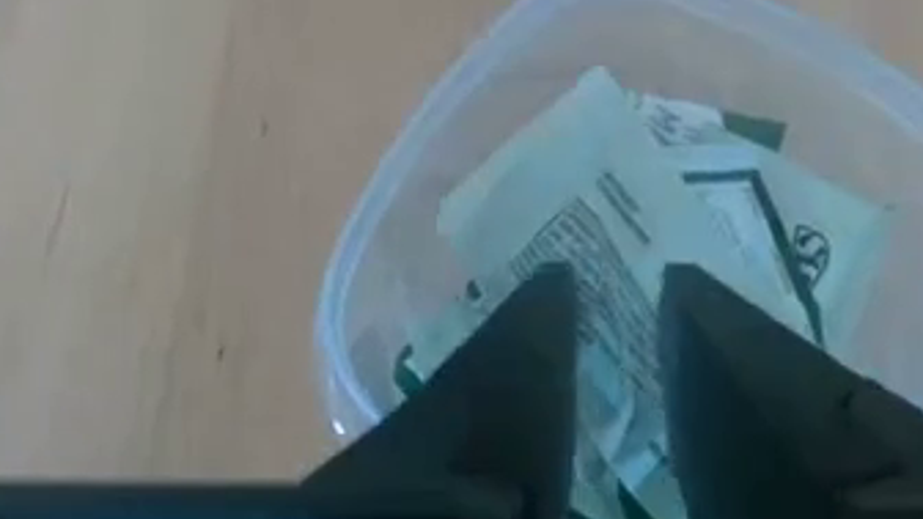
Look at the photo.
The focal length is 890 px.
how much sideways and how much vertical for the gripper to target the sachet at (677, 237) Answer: Right: 1.1 centimetres; up: 0.1 centimetres.
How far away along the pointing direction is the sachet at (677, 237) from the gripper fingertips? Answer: Approximately 2.5 centimetres.
